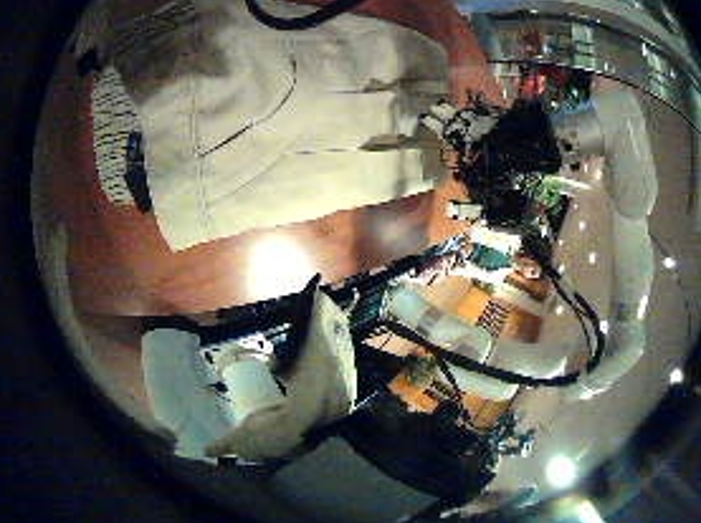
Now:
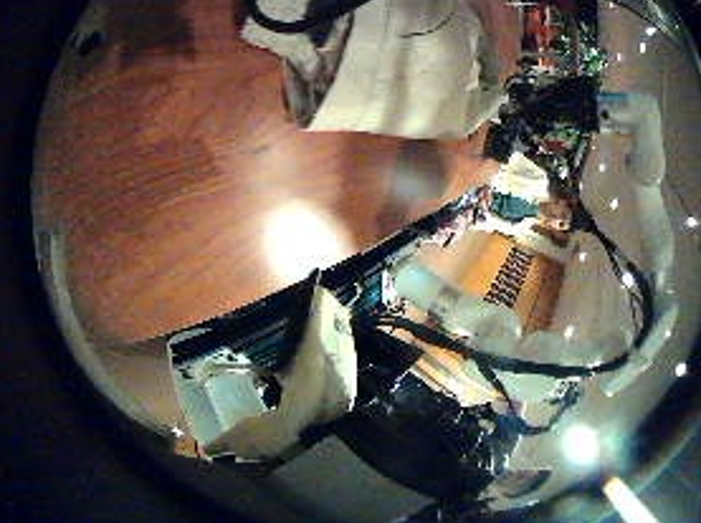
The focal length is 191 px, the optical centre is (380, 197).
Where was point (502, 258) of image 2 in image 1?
[480, 311]
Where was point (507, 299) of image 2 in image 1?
hidden
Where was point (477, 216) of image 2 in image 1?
[457, 262]
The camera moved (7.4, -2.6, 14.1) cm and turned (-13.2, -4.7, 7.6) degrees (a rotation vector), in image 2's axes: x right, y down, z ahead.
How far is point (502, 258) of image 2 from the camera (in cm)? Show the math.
Match in image 1: (480, 311)
Lens distortion: too large to triangulate
Estimated depth ≈ 466.3 cm
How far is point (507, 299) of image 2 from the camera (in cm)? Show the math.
Match in image 1: hidden, so can't triangulate
Estimated depth ≈ 410.6 cm
